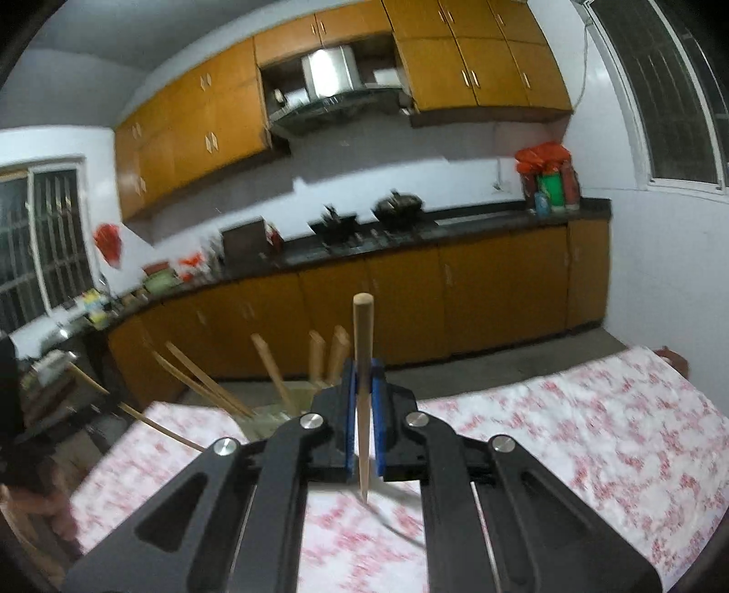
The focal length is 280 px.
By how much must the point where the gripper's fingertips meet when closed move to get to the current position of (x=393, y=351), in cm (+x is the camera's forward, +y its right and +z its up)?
(147.3, 18.0, -27.6)

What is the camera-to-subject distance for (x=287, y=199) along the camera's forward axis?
194.0cm

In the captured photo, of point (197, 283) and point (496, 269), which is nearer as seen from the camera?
point (496, 269)

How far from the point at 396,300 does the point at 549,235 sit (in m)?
0.95

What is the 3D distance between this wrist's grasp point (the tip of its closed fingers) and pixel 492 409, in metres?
0.38

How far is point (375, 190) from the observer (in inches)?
73.06

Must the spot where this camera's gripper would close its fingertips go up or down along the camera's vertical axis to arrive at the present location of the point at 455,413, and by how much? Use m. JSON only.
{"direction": "down", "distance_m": 0.157}

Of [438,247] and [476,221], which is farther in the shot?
[476,221]

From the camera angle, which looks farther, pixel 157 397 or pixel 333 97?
pixel 157 397

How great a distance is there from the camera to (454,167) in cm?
174.1

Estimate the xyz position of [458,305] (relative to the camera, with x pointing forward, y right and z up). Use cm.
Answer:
(147.1, 52.2, -4.5)

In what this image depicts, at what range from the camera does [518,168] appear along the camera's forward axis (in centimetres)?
160.0

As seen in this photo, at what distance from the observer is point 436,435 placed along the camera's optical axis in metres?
0.07

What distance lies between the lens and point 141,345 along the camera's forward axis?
1414 mm

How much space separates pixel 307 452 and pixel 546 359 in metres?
1.72

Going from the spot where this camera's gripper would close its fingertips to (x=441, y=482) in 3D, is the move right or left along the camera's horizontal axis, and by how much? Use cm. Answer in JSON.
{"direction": "right", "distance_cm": 1.8}

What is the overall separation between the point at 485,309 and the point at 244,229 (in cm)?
178.9

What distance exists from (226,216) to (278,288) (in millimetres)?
998

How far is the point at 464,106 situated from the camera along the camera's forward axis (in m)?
1.29

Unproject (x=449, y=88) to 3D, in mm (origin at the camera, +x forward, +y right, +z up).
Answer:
(1257, 510, 1235)

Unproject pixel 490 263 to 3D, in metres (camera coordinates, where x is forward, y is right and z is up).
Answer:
(1.375, 0.680, 0.179)

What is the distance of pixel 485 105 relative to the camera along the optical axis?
1.26m

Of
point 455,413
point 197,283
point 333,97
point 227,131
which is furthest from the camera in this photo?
point 197,283

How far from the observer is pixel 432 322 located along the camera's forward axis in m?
1.52

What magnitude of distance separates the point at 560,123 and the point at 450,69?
0.93 m

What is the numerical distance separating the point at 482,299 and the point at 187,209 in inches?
95.31

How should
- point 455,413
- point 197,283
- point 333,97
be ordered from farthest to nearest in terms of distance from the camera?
point 197,283 → point 333,97 → point 455,413
